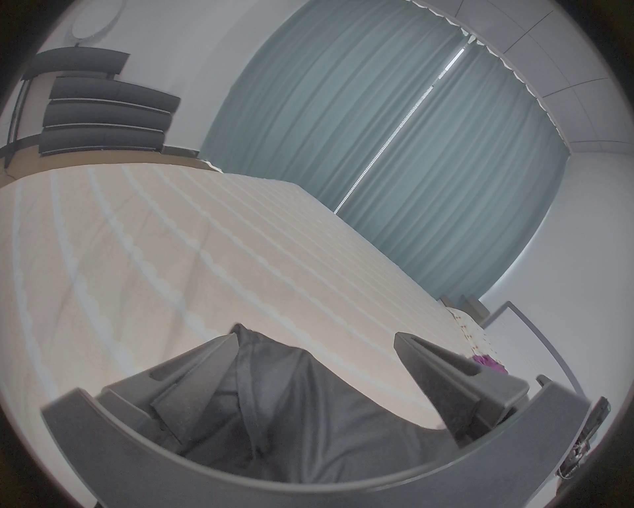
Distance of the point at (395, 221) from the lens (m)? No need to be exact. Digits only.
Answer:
1.32
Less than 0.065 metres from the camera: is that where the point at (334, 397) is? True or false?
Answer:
false
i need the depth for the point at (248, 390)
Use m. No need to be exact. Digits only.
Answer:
0.12
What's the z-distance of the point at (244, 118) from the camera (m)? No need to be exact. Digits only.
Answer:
1.32
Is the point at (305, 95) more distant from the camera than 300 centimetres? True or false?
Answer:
false
